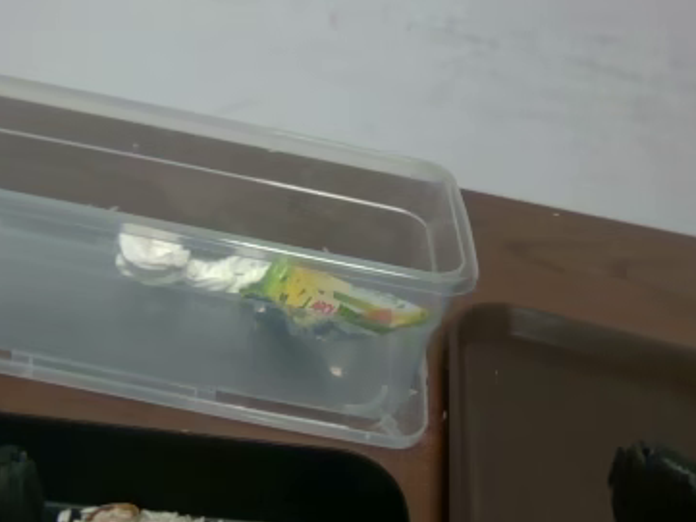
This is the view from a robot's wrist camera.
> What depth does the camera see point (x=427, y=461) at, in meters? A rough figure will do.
~0.32 m
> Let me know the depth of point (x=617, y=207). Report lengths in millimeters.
~627 mm
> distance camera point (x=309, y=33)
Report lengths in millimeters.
~544 mm
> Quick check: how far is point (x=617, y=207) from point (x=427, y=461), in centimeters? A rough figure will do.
~41 cm
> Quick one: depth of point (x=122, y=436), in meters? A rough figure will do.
~0.25 m
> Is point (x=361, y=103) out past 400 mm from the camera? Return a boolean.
true
